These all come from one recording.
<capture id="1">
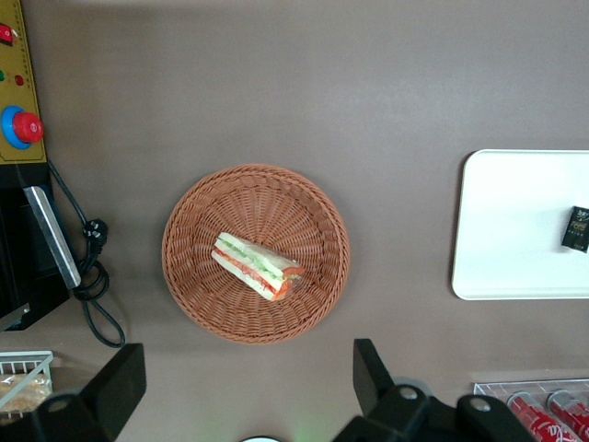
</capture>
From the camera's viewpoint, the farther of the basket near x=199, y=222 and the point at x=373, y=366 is the basket near x=199, y=222.
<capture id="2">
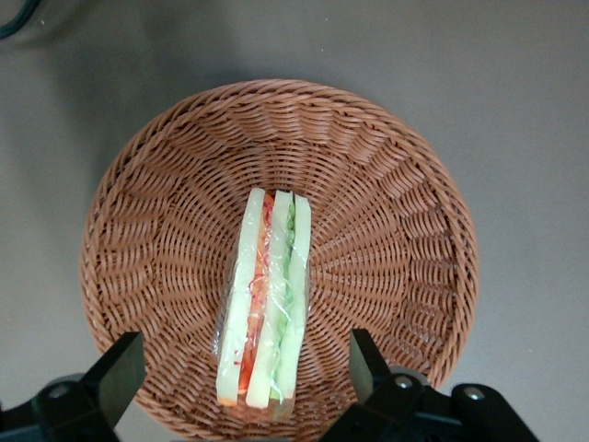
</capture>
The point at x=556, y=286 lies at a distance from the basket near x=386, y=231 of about 6.5 inches.
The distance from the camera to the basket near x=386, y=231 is 11.7 inches.
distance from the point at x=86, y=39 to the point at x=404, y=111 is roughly 10.5 inches
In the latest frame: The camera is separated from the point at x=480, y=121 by 11.7 inches.
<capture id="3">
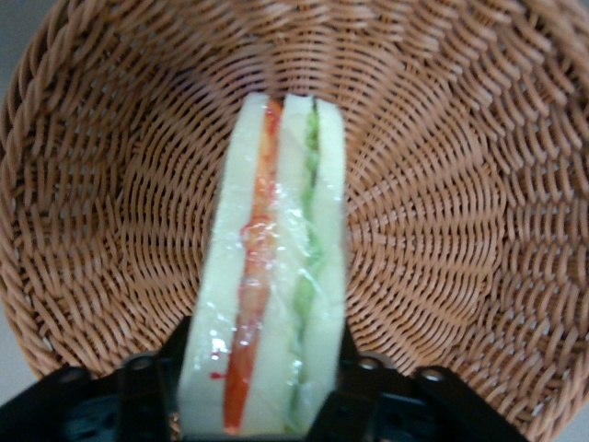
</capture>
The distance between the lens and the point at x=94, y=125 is 6.9 inches.
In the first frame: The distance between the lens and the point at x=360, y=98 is 22.5 inches.
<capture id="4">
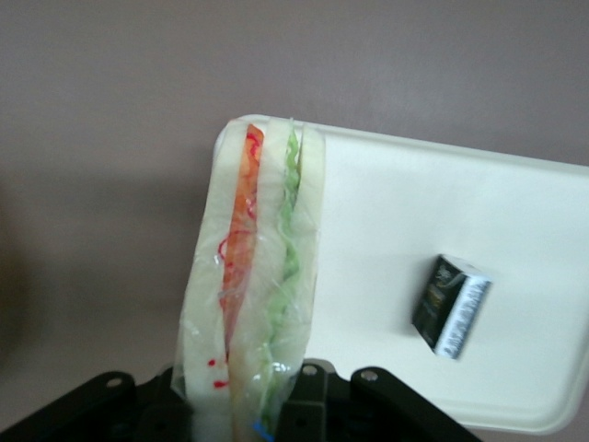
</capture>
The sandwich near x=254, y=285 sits 4.4 inches from the camera.
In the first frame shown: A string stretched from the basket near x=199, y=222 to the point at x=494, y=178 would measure 19.8 inches.
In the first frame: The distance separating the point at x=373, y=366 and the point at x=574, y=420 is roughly 29.7 inches.
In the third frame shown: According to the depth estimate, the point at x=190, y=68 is 7.2 inches from the camera.
